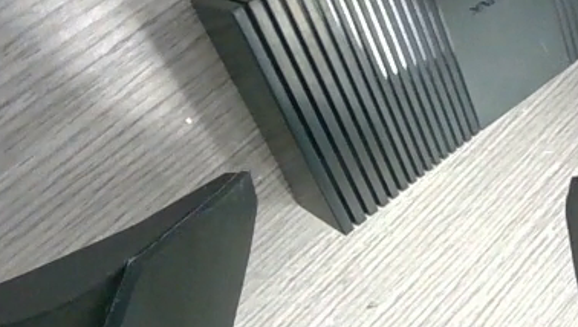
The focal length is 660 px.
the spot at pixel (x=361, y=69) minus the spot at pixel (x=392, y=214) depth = -5 cm.
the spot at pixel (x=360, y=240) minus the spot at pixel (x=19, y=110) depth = 5 cm.
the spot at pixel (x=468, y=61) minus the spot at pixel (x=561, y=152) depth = -6 cm.
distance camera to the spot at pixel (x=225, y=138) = 18 cm.
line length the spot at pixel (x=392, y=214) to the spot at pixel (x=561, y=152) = 8 cm.
